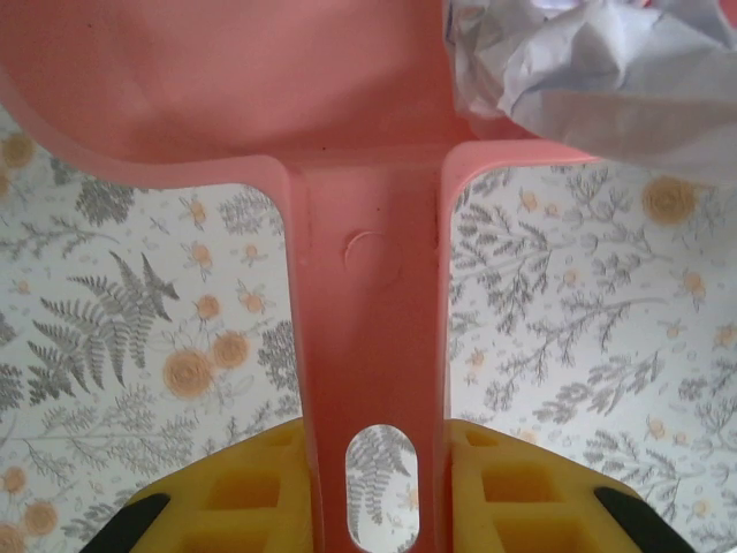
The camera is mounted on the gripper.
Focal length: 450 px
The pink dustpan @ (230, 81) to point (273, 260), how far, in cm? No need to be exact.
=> That's roughly 27 centimetres.
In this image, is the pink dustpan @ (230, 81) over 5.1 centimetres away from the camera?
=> yes
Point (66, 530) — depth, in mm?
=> 371 millimetres.
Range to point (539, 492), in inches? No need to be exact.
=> 3 inches.
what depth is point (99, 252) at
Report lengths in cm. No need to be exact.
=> The camera is 37 centimetres from point (99, 252).
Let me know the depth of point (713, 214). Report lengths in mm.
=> The camera is 345 millimetres from point (713, 214).
